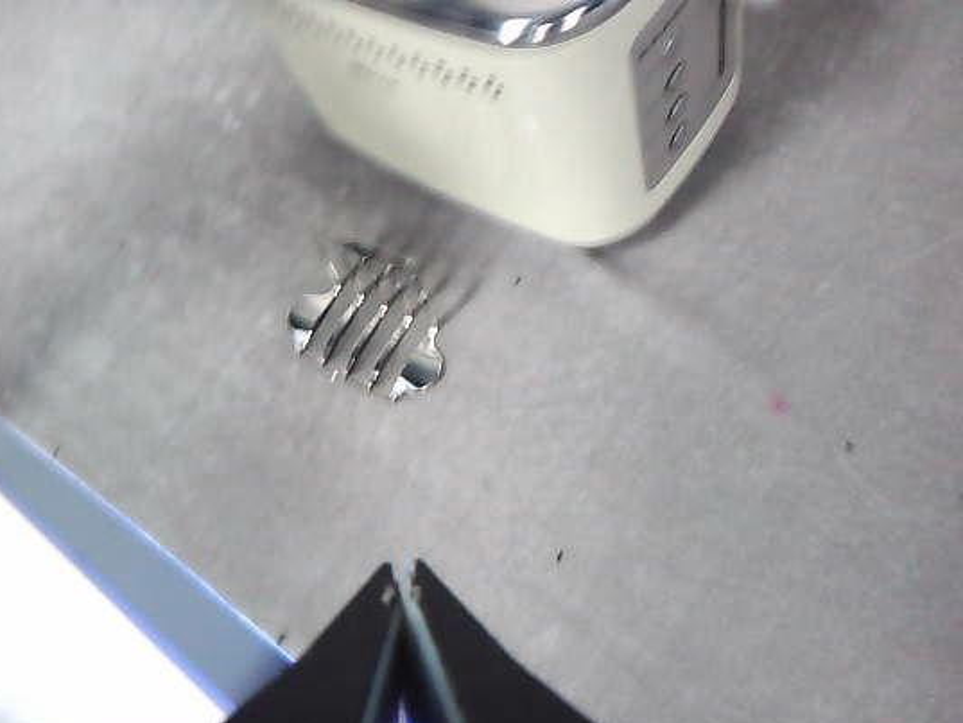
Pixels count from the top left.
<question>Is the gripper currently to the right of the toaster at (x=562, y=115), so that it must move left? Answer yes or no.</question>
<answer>no</answer>
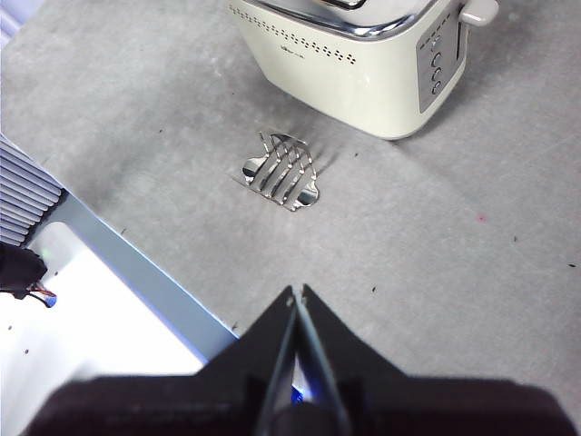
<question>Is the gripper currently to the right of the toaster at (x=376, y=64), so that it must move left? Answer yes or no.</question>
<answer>no</answer>
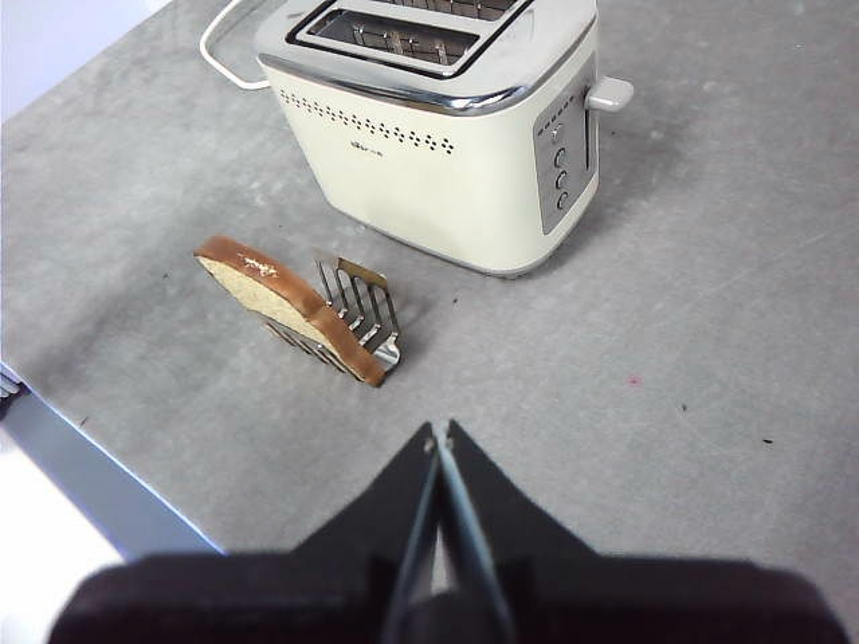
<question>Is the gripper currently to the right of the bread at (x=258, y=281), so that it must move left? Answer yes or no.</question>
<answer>yes</answer>
